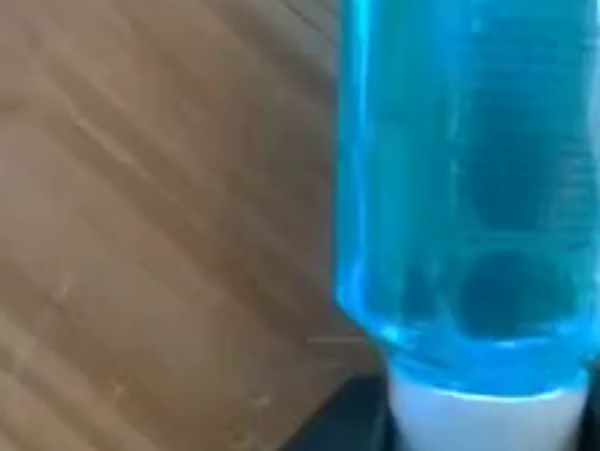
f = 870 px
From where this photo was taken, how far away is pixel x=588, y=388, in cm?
The z-distance from the camera to pixel x=588, y=388 is 8.9 cm.
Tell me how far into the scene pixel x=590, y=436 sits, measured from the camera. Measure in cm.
The depth of pixel x=590, y=436 is 8.5 cm.
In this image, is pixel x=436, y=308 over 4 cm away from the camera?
Yes.
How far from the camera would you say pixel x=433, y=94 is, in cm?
From the lens, pixel x=433, y=94 is about 8.3 cm away.
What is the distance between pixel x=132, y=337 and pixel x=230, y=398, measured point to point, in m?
Pixel x=132, y=337 and pixel x=230, y=398 are 0.013 m apart.
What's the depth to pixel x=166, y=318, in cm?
From the lens, pixel x=166, y=318 is about 10.1 cm away.
